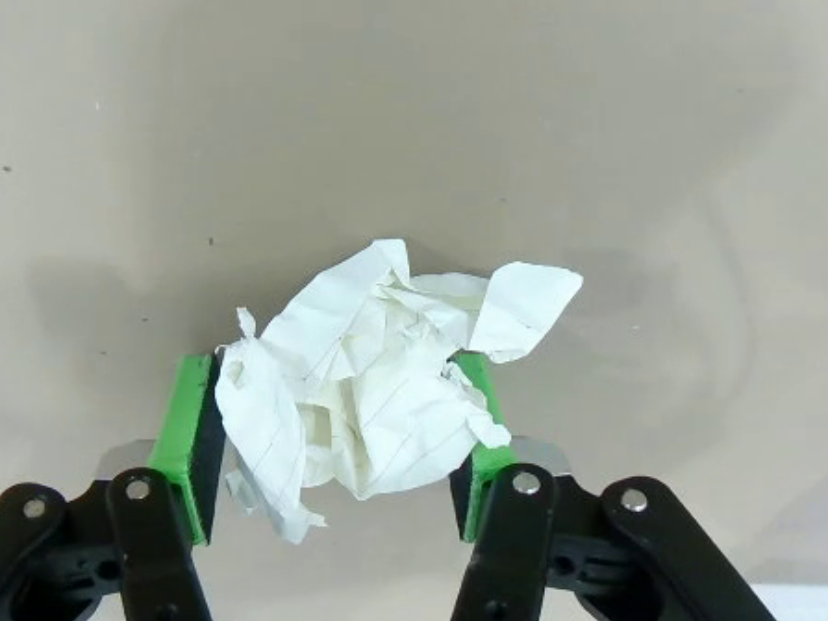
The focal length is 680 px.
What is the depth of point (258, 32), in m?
0.11
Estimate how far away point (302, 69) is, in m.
0.11
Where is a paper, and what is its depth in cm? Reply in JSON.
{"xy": [347, 392], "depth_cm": 12.8}
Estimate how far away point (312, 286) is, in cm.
12.8
